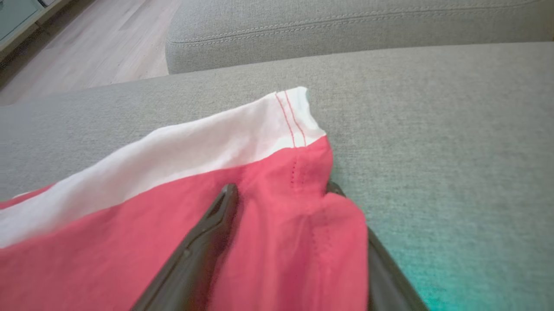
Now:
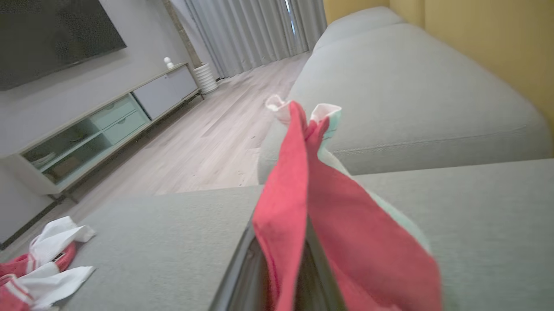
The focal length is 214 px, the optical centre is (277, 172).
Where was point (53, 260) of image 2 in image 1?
out of view
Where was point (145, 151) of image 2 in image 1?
[46, 52]
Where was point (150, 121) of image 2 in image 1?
[44, 7]
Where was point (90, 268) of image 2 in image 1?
out of view
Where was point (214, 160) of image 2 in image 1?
[136, 61]
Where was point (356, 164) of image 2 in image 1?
[302, 49]
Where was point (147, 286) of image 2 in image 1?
out of view
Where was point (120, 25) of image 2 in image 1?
out of view
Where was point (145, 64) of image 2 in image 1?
out of view
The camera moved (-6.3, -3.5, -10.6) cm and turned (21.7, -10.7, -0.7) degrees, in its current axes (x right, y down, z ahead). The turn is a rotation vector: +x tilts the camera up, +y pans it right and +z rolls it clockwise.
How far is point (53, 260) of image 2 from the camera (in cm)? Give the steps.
Match in image 1: out of view, so can't triangulate
Depth ≈ 34.2 cm
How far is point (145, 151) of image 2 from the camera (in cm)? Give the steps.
Match in image 1: (46, 52)
Lens distortion: too large to triangulate
Depth ≈ 197.5 cm
